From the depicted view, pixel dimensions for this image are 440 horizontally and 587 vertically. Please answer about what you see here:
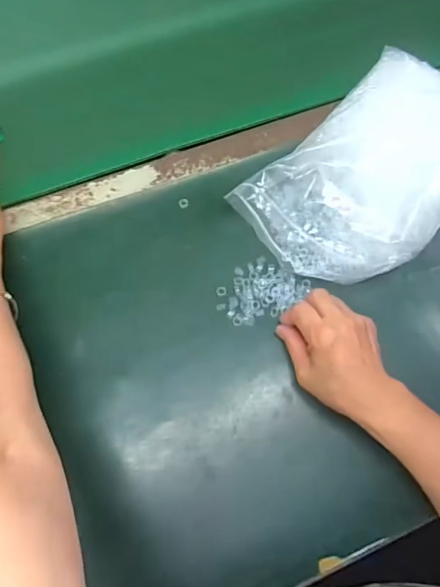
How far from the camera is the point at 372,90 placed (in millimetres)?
465

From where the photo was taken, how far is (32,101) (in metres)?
0.595

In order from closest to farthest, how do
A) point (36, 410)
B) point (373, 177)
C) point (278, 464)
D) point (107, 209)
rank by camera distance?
point (36, 410) → point (278, 464) → point (373, 177) → point (107, 209)

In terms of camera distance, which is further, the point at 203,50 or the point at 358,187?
the point at 203,50

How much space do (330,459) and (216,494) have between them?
10.5cm

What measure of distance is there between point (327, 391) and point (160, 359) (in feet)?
0.526

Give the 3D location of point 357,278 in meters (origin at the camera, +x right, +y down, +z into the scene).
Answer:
(0.142, -0.017, 0.447)

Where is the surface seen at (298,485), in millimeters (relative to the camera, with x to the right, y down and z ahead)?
(71, 165, 404)

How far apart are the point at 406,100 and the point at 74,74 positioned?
441mm

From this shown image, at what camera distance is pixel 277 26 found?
598 mm

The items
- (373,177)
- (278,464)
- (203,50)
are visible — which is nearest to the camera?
(278,464)

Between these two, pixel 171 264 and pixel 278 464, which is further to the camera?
pixel 171 264

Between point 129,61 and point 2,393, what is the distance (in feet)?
1.565

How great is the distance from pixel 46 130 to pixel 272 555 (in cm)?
56.1

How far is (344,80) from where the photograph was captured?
0.545m

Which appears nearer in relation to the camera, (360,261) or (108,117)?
(360,261)

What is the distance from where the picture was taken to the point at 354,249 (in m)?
0.449

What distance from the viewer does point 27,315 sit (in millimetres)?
461

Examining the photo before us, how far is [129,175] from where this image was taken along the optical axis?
50.9cm

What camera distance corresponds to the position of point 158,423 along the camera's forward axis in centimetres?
42.4

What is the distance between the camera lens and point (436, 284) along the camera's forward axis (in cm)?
44.7

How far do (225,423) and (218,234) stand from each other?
18.9 centimetres

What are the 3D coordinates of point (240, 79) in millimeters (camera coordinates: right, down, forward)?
(29, -299, 589)
